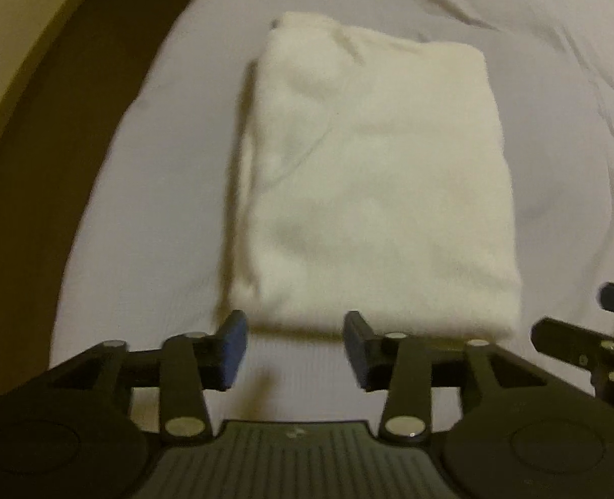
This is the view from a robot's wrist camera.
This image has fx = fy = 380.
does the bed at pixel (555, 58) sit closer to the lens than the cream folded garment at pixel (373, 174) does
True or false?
False.
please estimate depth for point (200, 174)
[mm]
Close to 305 millimeters.
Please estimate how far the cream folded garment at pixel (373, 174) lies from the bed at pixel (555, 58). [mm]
Roughly 446 millimeters.
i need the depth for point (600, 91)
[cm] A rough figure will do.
Maybe 45 centimeters.
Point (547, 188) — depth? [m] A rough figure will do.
The camera is 0.37 meters from point (547, 188).
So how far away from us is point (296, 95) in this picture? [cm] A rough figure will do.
30 centimeters.
